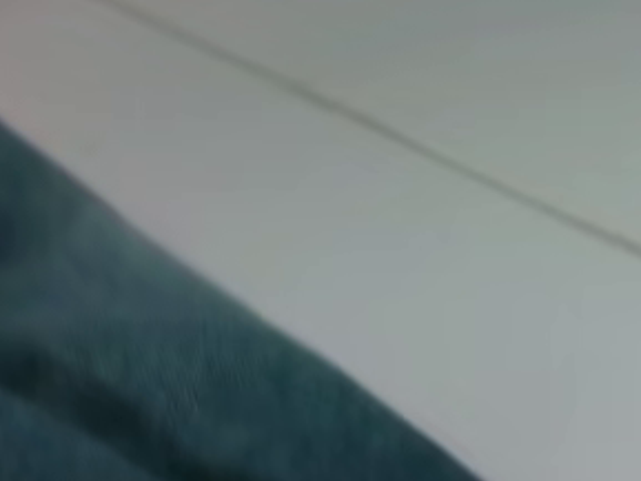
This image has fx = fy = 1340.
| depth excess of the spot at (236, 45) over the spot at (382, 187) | 3 inches |
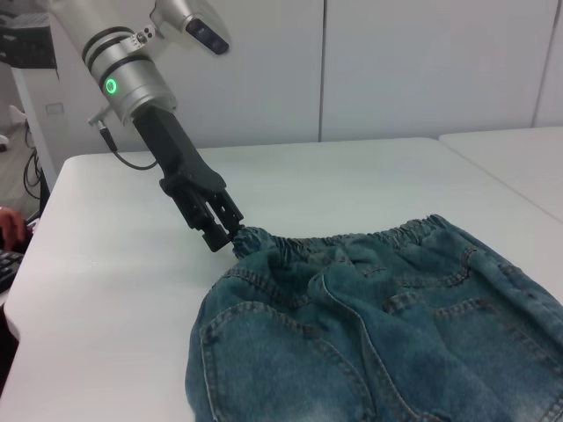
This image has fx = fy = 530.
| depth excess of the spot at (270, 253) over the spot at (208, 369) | 4 inches |
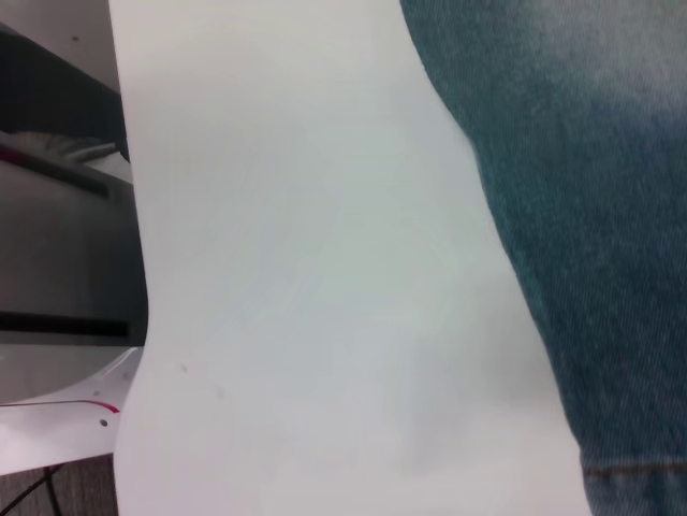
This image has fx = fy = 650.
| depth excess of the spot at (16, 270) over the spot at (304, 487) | 10 inches |
